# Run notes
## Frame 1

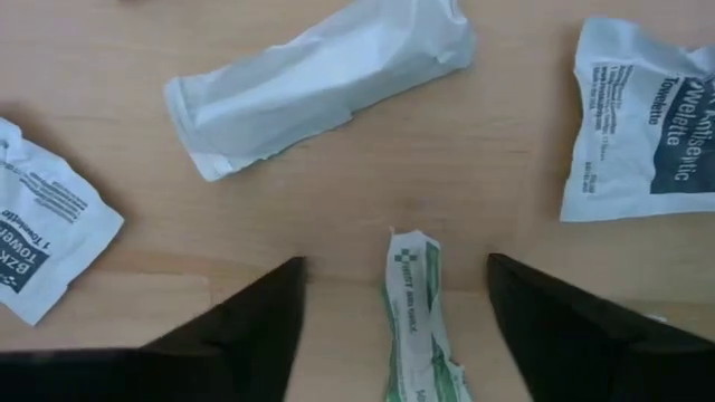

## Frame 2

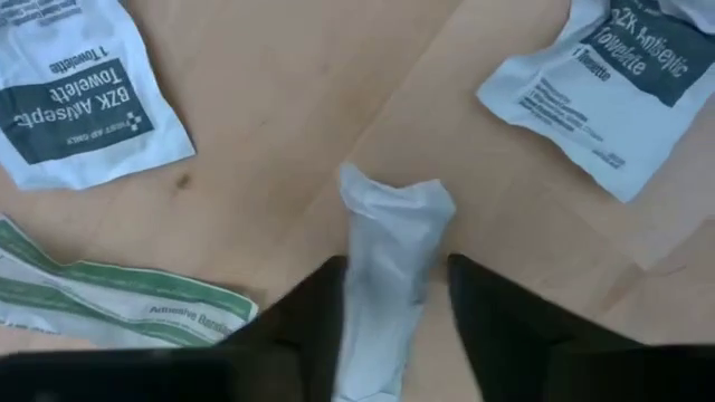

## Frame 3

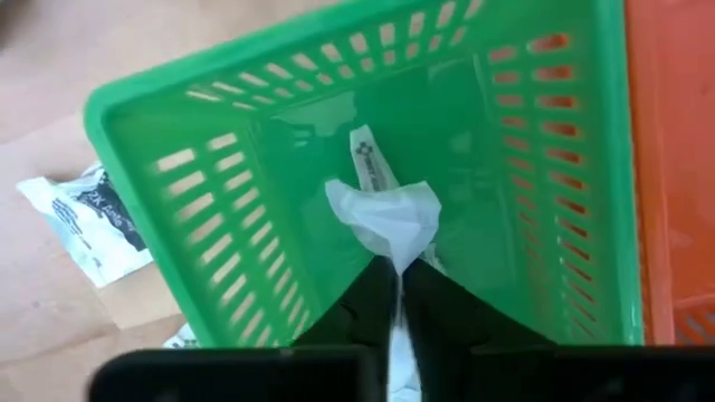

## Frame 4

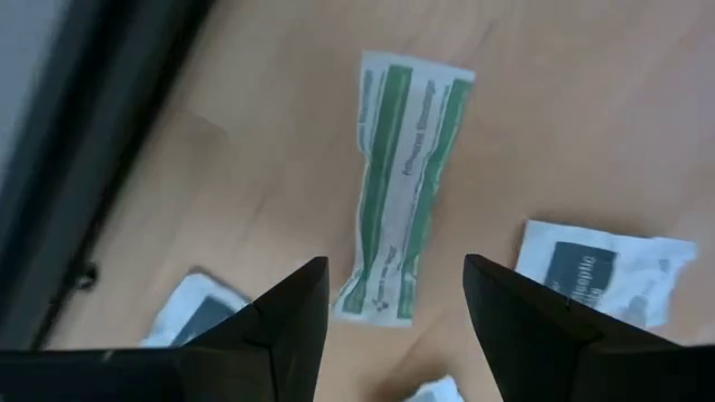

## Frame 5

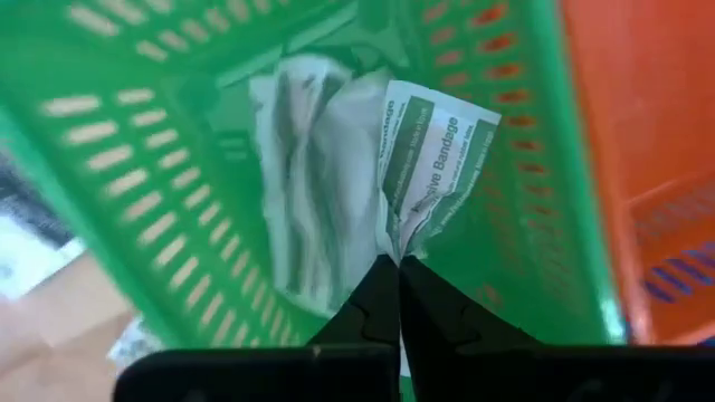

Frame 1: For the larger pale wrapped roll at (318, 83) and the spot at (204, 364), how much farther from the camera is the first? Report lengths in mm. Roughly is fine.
about 41 mm
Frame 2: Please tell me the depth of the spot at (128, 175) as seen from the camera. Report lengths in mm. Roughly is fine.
about 103 mm
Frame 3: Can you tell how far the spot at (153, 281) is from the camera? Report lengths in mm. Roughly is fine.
about 159 mm
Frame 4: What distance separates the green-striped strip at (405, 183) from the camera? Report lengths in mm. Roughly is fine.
about 111 mm
